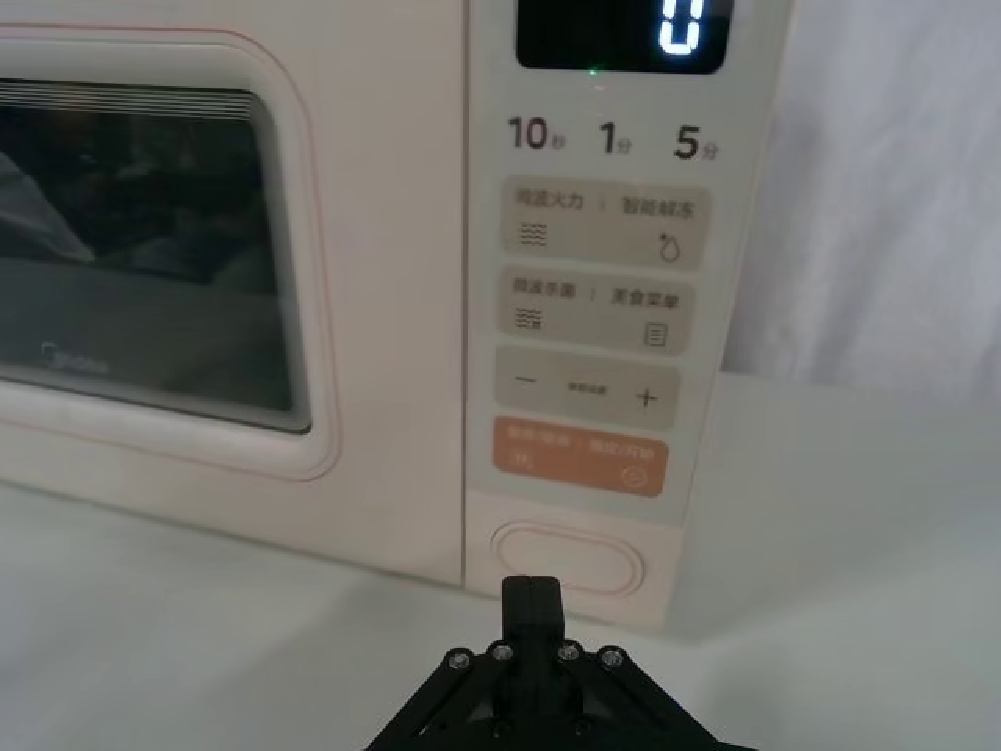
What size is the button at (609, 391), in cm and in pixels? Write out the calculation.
Actual size ≈ 5.8 cm
Opposite edges: (496, 374), (677, 401)
Size in pixels = √((677 - 496)² + (401 - 374)²) = 183 px
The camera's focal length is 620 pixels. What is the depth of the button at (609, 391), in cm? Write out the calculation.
Distance = focal length × actual size / size in pixels = 620 × 5.8 / 183 = 19.7 cm
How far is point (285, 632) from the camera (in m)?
0.248
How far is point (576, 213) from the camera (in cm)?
17.5
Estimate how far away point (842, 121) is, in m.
0.459
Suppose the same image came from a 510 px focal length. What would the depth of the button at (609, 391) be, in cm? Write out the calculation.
Distance = focal length × actual size / size in pixels = 510 × 5.8 / 183 = 16.2 cm
